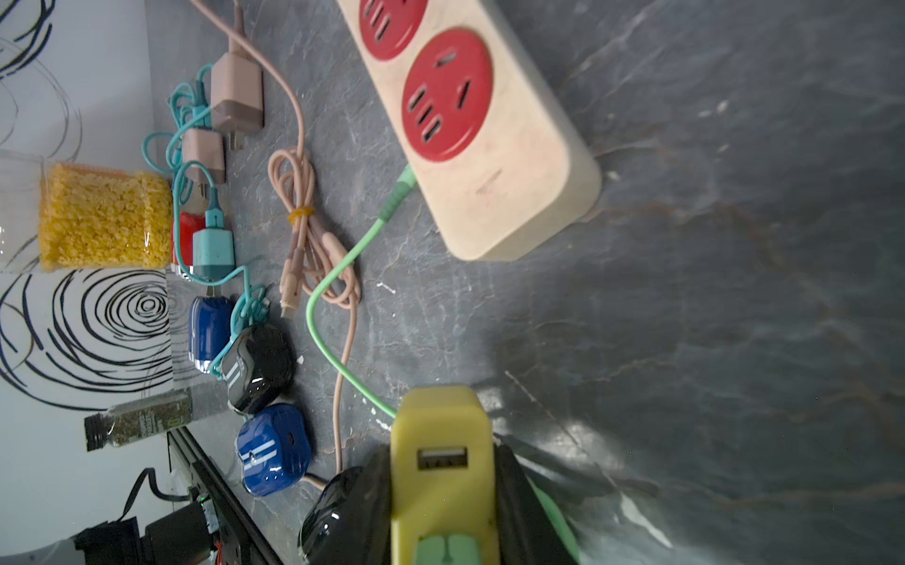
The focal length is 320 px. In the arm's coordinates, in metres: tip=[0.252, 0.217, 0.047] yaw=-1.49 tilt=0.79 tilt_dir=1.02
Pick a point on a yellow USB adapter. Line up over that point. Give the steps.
Yellow USB adapter: pixel (441, 425)
Going straight down, the gripper lands at: (510, 414)
Error right in the image ~ 0.011 m, ignoring height (the point only appears left of the landing spot because of the viewpoint)
Error up in the image ~ 0.018 m, ignoring height (the point only appears below the landing spot because of the viewpoint)
Image right, in the arm's axes = (cos(yaw), sin(yaw)) = (cos(-1.49), sin(-1.49)) = (0.081, -0.997)
Image up, in the arm's axes = (-sin(yaw), cos(yaw)) = (0.997, 0.081)
Move = error right * image right + error up * image up = 0.011 * (0.081, -0.997) + 0.018 * (0.997, 0.081) = (0.019, -0.010) m
Target = tip + move = (0.252, 0.217) + (0.019, -0.010) = (0.271, 0.207) m
Length of the move = sqrt(0.019**2 + (-0.010)**2) = 0.021 m
Lined up before moving (within 0.02 m)? 0.021 >= 0.02, so no
